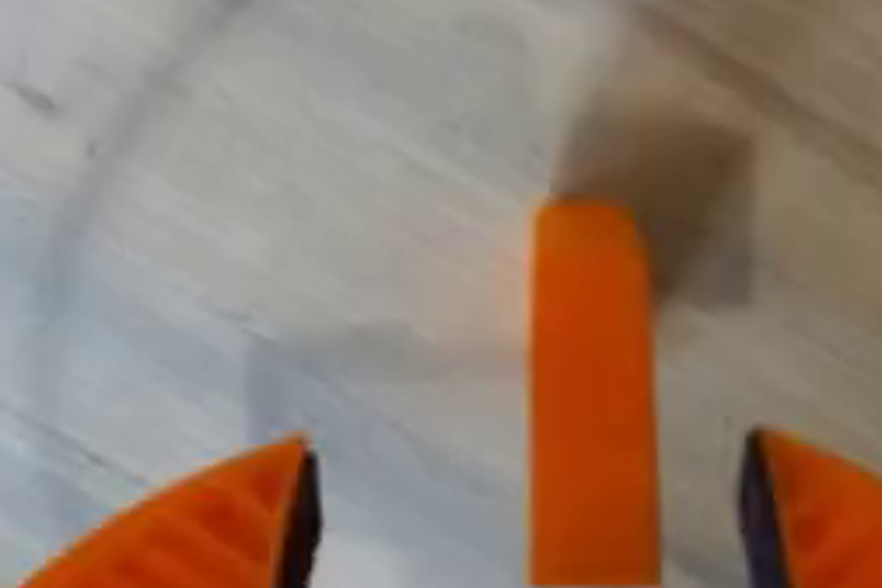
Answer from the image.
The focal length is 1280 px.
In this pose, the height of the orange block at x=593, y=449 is 8.8 cm.
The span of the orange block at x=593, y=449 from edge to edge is 1.8 cm.
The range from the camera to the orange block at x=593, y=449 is 18.9 cm.
